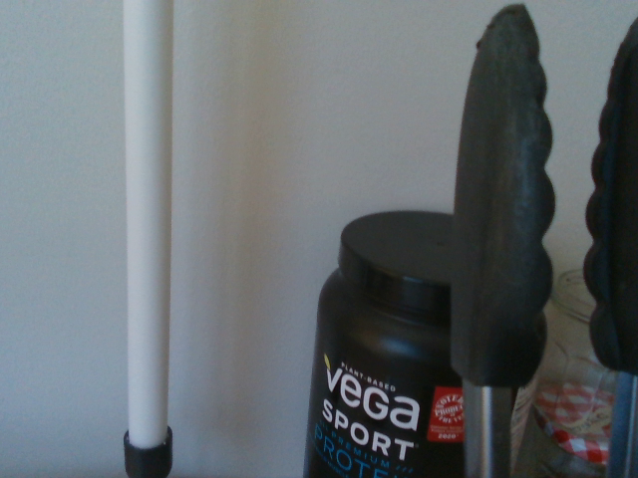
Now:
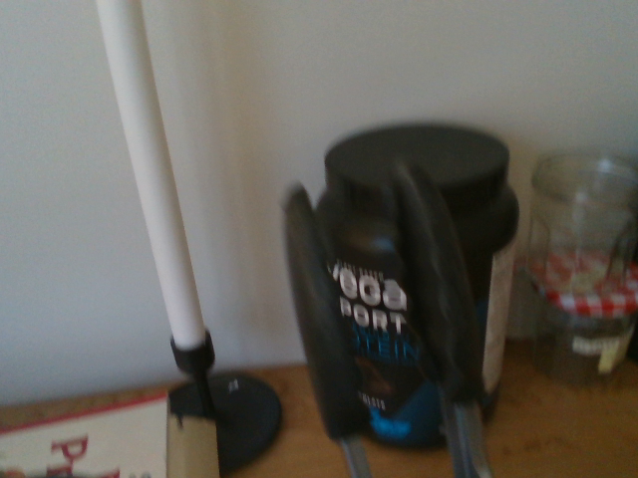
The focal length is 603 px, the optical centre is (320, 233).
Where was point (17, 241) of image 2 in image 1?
out of view
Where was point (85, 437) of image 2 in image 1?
out of view
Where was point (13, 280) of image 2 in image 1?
out of view
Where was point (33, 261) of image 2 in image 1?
out of view
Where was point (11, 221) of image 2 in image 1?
out of view
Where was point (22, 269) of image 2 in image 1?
out of view
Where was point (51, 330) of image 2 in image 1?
out of view
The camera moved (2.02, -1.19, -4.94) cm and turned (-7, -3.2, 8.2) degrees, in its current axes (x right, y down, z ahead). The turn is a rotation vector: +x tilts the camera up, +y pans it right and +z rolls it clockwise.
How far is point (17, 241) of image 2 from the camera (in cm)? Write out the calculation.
Same point in image 1: out of view, so can't triangulate
Depth ~ 45.3 cm
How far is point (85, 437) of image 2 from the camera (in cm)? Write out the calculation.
Same point in image 1: out of view, so can't triangulate
Depth ~ 47.5 cm
